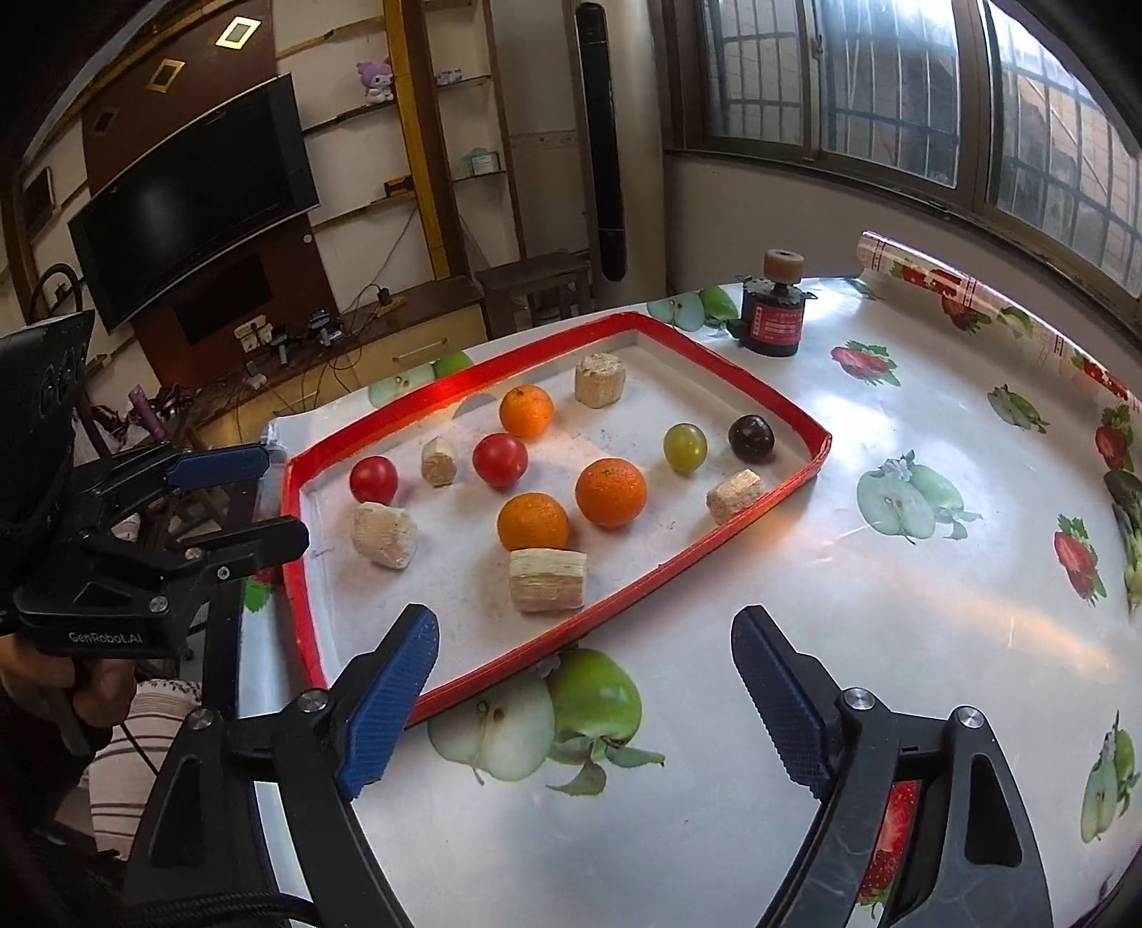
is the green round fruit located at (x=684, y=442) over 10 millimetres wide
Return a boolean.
true
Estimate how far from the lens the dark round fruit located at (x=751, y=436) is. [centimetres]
24.2 centimetres
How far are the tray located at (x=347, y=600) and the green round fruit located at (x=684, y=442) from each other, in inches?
8.1 inches
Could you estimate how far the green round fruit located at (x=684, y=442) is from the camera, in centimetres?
24.1 centimetres
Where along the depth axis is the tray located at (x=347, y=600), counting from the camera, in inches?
8.3 inches
